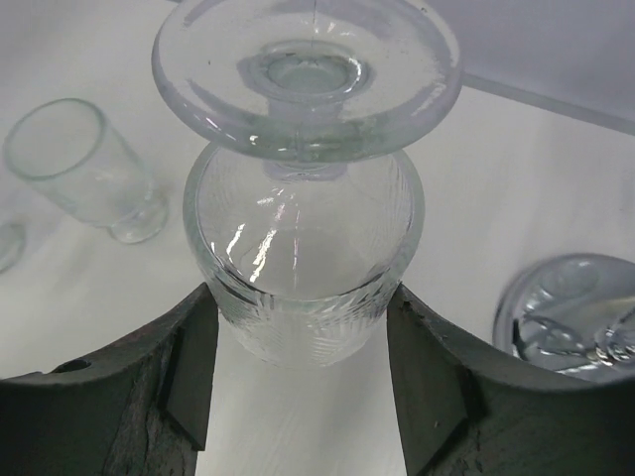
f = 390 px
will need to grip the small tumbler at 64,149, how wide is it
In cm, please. Approximately 6.6 centimetres
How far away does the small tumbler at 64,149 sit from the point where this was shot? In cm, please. Approximately 28.5 centimetres
